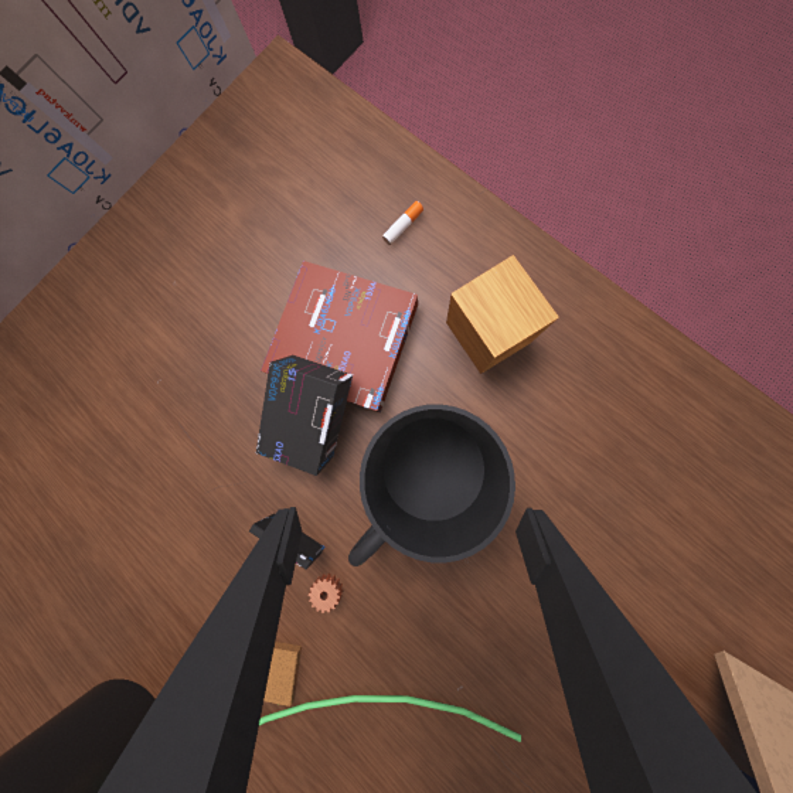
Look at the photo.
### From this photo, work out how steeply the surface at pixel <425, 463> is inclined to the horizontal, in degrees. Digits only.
0

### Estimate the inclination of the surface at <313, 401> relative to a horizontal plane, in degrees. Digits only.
24

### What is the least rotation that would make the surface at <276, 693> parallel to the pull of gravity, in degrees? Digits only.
90

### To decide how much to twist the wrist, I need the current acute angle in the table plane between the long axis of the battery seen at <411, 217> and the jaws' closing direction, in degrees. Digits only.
47

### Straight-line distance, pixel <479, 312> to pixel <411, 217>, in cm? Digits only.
13.1

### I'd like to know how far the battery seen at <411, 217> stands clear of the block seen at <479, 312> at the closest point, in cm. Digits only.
8.8

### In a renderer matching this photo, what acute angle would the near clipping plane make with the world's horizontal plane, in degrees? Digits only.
9

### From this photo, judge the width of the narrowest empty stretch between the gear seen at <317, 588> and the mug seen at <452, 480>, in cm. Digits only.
4.6

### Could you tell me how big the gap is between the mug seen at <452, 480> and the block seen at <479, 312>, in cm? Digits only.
4.5

